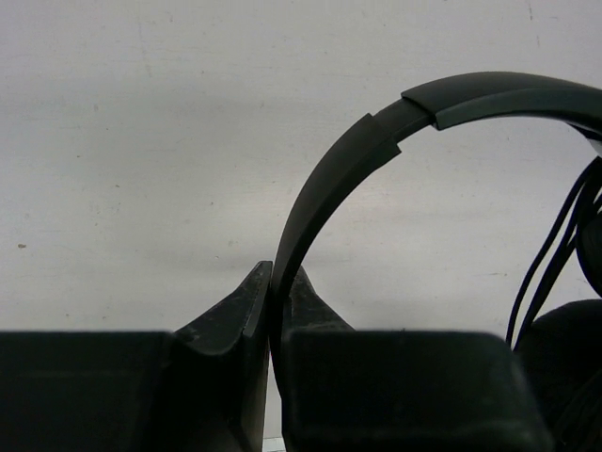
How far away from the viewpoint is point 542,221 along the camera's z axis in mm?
433

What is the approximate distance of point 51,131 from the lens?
0.362 m

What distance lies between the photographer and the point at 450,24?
42.7cm

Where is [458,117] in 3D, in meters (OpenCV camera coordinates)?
(0.037, -0.025, 0.083)

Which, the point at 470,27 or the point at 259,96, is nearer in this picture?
the point at 259,96

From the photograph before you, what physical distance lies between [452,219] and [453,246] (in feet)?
0.098

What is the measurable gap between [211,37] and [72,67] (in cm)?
14.2

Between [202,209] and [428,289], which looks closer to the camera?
[202,209]

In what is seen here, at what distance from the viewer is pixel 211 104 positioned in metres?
0.385

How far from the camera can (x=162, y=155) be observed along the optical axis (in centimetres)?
37.6

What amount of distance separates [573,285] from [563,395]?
1.221 feet

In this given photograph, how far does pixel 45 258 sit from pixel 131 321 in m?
0.103

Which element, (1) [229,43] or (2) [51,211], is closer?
(2) [51,211]

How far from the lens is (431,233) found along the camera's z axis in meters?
0.414

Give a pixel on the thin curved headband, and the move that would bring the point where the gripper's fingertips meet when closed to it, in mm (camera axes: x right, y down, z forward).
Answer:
(376,141), offset (25, -38, -62)

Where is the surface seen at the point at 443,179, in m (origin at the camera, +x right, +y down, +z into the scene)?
(0.170, -0.057, 0.418)

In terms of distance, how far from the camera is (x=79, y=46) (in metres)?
0.369

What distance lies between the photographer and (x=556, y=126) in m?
0.441
